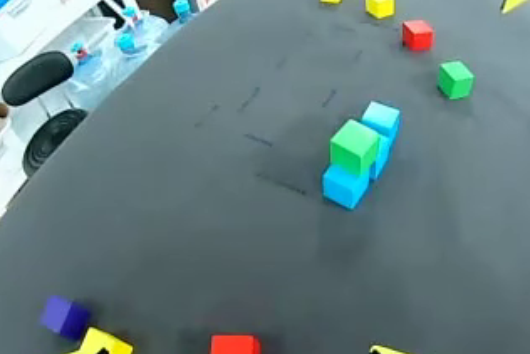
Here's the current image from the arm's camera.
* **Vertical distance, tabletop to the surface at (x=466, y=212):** 0.0 centimetres.
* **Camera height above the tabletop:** 27.0 centimetres.
